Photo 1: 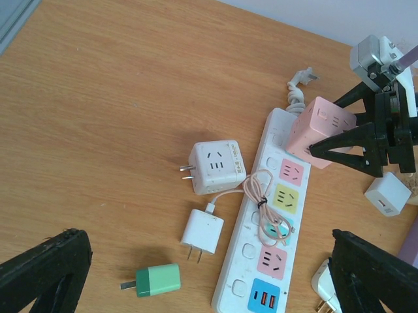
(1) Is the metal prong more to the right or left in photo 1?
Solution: left
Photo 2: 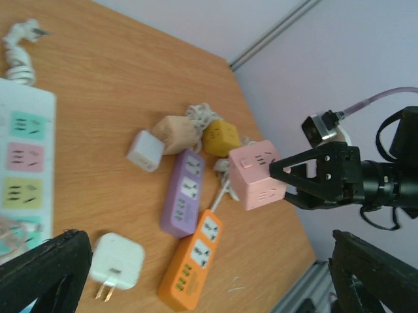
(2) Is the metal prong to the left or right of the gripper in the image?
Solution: left
